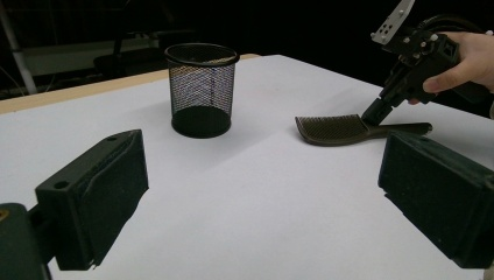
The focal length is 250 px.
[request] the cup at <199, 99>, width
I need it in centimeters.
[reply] 7.5 centimeters.
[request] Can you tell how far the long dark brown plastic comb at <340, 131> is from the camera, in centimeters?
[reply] 36.0 centimeters.
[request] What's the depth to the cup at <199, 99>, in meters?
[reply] 0.298 meters.
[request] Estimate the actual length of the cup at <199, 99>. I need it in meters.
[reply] 0.127 meters.
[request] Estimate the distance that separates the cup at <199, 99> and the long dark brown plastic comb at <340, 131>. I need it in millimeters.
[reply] 202 millimeters.
